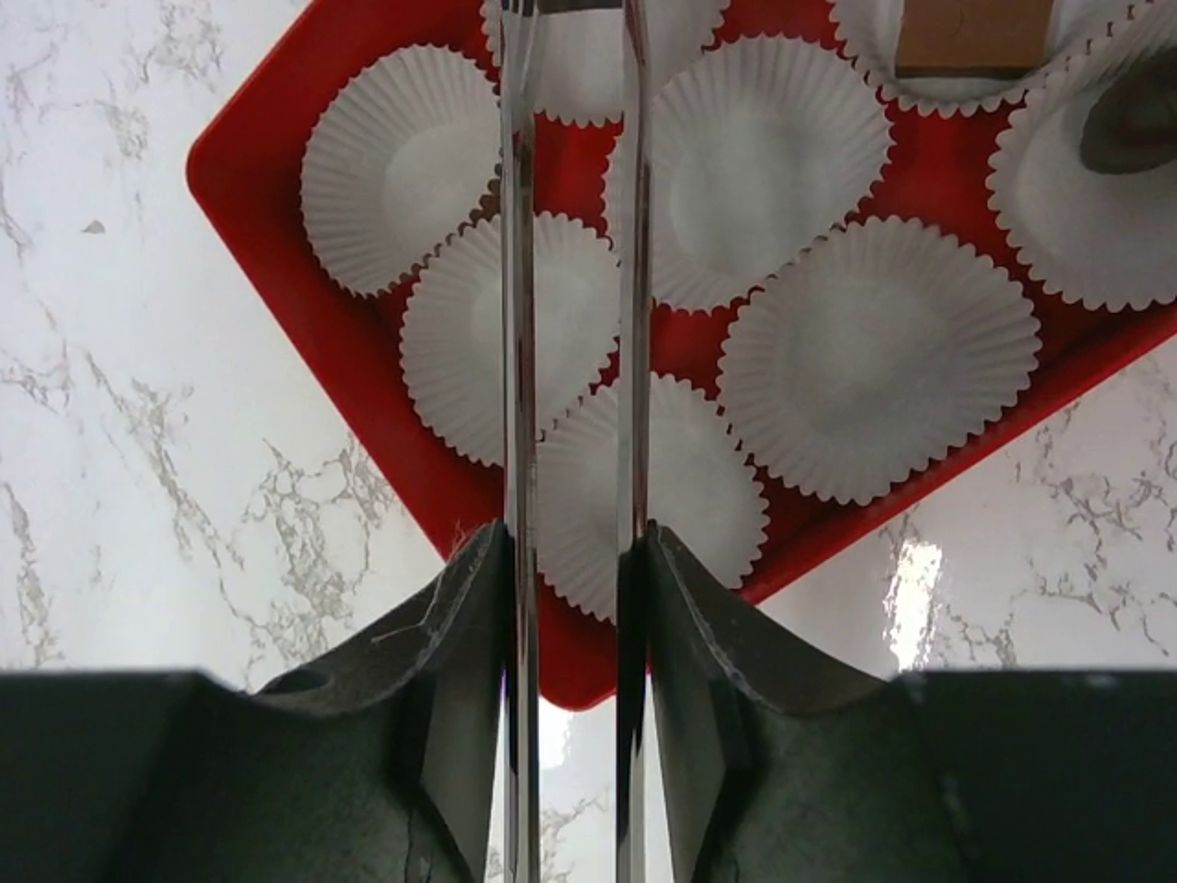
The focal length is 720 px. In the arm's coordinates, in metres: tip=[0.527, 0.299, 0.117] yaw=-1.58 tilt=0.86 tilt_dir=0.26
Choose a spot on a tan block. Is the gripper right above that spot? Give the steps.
Tan block: pixel (971, 30)
Where the gripper would land: (647, 502)
Offset right in the picture ≈ 0.087 m
Offset up in the picture ≈ 0.126 m
Picture right, in the arm's axes = (cos(yaw), sin(yaw)) = (cos(-1.58), sin(-1.58)) = (-0.009, -1.000)
Picture up, in the arm's axes = (-sin(yaw), cos(yaw)) = (1.000, -0.009)
Move = offset right × picture right + offset up × picture up = 0.087 × (-0.009, -1.000) + 0.126 × (1.000, -0.009) = (0.125, -0.088) m
New position = tip + move = (0.527, 0.299) + (0.125, -0.088) = (0.652, 0.211) m
Distance to move = √(0.125² + (-0.088)²) = 0.153 m
Lined up (within 0.02 m)? 0.153 ≥ 0.02, so no
